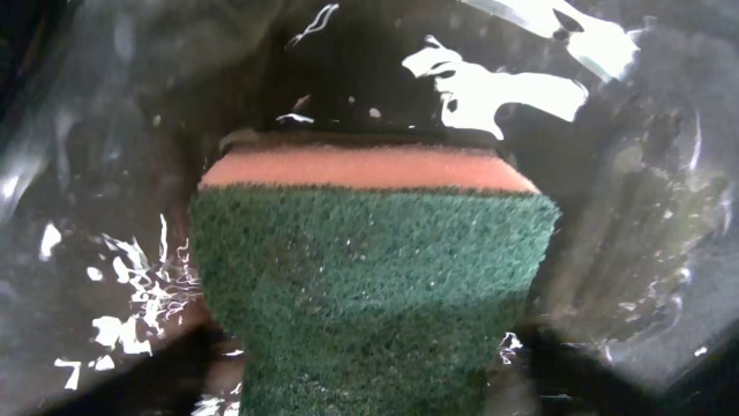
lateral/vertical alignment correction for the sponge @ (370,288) 0.0 in to the right, 1.1 in up
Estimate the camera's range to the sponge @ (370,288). approximately 2.7 in
